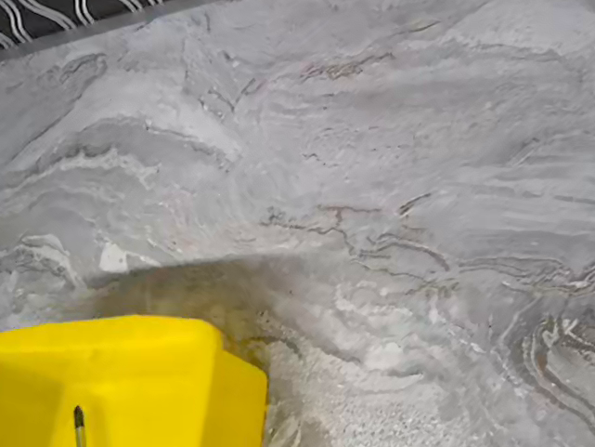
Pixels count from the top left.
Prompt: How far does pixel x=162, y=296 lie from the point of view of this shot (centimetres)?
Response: 45.7

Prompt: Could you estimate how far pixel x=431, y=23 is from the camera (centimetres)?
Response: 44.3

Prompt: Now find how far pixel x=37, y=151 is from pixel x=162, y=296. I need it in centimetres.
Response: 21.0

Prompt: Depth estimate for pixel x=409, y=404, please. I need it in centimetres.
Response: 34.4

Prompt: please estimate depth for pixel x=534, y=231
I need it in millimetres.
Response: 349

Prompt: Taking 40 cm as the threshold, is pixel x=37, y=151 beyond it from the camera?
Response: yes

